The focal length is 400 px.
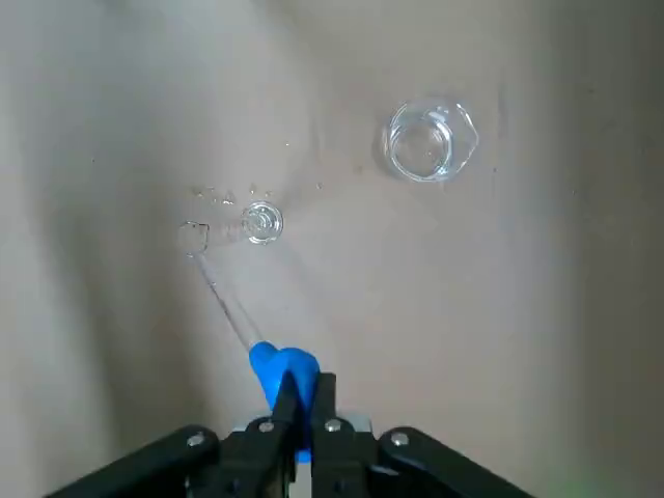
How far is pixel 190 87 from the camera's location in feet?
1.826

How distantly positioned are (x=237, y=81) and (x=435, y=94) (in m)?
0.270

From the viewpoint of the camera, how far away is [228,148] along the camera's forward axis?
1.850ft

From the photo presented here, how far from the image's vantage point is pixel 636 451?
0.581 metres

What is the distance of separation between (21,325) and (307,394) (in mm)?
689

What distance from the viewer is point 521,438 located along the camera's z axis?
591 mm

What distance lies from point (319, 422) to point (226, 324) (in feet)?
1.689

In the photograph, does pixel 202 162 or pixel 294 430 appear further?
pixel 202 162

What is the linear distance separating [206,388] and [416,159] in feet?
1.511

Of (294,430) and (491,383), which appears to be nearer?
(294,430)

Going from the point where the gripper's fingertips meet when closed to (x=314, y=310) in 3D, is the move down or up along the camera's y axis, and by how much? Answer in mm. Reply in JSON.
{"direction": "down", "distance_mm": 33}

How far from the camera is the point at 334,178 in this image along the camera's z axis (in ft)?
1.833

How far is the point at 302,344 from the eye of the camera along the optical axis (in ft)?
1.955

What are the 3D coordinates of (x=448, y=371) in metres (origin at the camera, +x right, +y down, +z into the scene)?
(0.168, 0.177, 0.585)

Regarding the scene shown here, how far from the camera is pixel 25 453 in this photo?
2.142ft

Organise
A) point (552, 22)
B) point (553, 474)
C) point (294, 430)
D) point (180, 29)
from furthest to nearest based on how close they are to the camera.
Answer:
point (553, 474) > point (180, 29) > point (552, 22) > point (294, 430)

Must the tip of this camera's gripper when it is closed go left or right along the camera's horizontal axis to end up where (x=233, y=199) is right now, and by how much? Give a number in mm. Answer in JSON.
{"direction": "left", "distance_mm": 133}

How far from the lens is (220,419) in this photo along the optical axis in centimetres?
62.1

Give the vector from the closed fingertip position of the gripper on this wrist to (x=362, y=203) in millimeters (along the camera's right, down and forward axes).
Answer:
(49, -120, 405)

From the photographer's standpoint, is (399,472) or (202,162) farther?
(202,162)

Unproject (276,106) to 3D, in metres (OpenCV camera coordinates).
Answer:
(-0.078, -0.199, 0.551)

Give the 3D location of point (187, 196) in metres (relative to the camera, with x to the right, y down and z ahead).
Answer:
(-0.210, -0.078, 0.577)

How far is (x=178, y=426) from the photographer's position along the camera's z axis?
628 mm

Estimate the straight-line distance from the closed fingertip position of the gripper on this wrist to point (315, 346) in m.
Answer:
0.447

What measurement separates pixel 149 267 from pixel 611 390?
69.5cm

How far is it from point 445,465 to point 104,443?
2.379 ft

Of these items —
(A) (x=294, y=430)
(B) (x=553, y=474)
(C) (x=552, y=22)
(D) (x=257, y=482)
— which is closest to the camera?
(D) (x=257, y=482)
